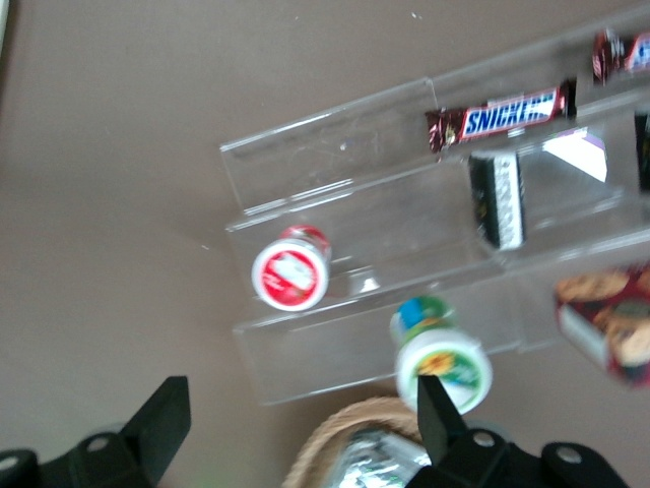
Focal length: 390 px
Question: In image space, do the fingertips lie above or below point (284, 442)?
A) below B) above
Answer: B

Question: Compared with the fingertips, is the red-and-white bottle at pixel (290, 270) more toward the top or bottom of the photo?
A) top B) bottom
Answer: A

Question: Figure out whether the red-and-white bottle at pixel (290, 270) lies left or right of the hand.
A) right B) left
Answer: B

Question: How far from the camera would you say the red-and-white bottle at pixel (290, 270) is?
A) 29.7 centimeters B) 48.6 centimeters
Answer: A

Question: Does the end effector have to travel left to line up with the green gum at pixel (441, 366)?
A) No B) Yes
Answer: A

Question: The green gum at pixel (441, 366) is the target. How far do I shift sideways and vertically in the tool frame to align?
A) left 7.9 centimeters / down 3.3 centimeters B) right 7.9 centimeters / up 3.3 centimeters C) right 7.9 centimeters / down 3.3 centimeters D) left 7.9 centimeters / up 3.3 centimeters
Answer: C

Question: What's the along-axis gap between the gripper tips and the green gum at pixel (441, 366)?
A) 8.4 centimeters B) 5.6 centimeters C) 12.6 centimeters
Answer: A

